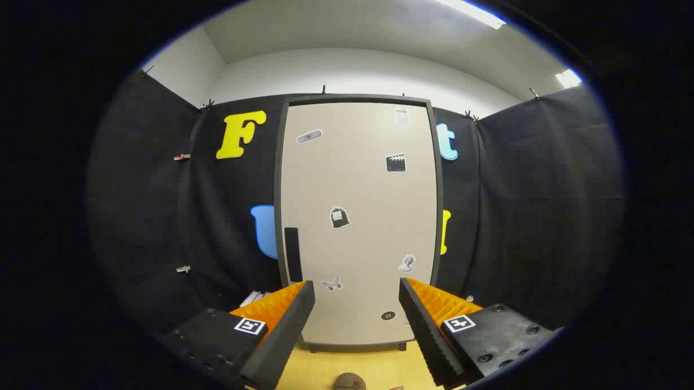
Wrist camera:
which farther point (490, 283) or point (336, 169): point (490, 283)
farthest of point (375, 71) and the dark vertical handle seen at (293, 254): point (375, 71)
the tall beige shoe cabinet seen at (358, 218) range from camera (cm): 41.6
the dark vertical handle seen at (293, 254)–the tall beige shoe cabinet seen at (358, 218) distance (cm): 18.7
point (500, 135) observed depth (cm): 78.6
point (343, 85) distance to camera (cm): 102.7
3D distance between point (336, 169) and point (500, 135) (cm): 108.4
